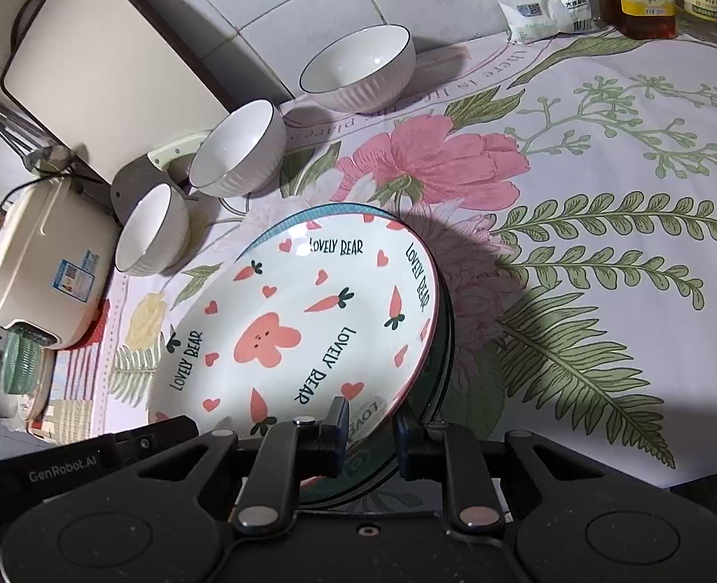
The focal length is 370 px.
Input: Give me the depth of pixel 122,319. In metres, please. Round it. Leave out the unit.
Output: 0.43
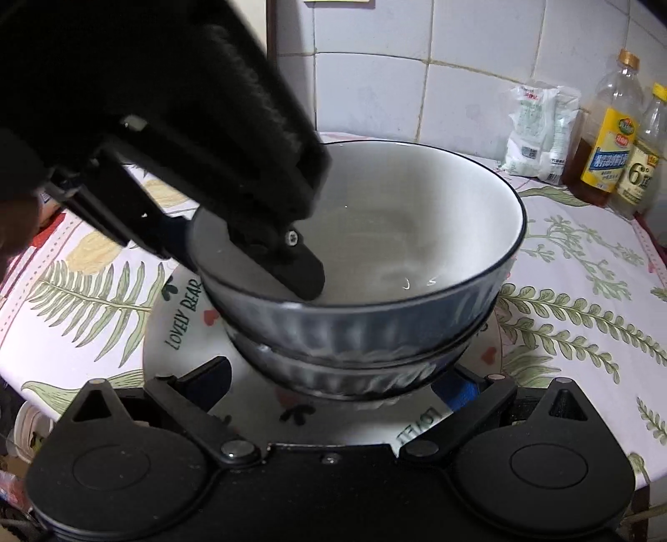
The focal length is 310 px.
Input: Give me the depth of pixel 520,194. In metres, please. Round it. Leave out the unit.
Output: 0.33
